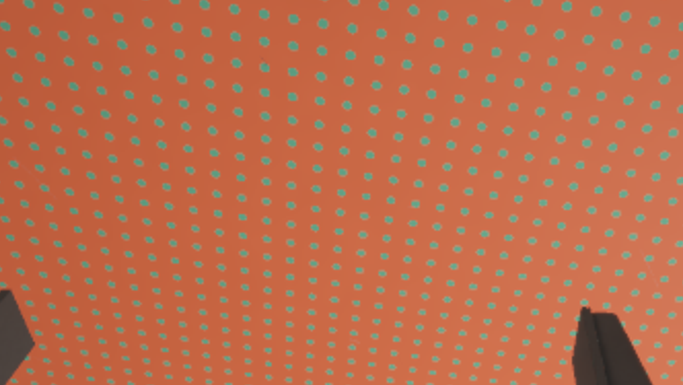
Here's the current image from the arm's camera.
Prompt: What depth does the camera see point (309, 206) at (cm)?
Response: 32.7

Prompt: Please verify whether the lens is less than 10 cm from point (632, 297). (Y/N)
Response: N

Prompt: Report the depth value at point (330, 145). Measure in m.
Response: 0.303

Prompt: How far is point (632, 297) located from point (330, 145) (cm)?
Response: 17.6

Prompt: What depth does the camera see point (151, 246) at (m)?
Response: 0.362

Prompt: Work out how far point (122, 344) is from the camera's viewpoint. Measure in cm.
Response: 41.3

